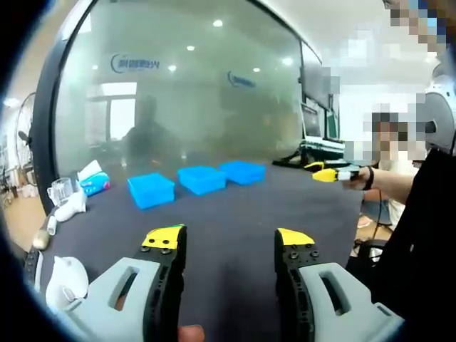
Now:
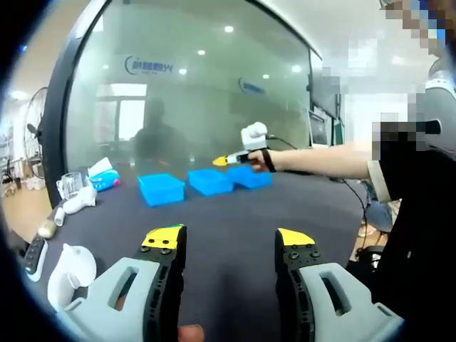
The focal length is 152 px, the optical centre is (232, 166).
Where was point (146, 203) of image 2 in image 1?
[136, 206]
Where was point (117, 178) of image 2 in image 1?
[107, 181]
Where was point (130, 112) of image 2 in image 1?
[120, 111]
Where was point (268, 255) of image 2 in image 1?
[264, 256]
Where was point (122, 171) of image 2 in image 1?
[112, 173]
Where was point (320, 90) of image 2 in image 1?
[313, 82]
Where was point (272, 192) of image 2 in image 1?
[266, 187]
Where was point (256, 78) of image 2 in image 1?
[246, 72]
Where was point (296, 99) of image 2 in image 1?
[288, 91]
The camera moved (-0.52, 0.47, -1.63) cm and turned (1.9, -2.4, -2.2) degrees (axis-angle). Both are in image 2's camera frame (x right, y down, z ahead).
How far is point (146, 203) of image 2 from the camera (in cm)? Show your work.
In image 1: (136, 206)
Lens distortion: too large to triangulate
Depth: about 37.4 cm
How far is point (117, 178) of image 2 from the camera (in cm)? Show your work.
In image 1: (107, 181)
Lens distortion: too large to triangulate
Depth: about 45.2 cm
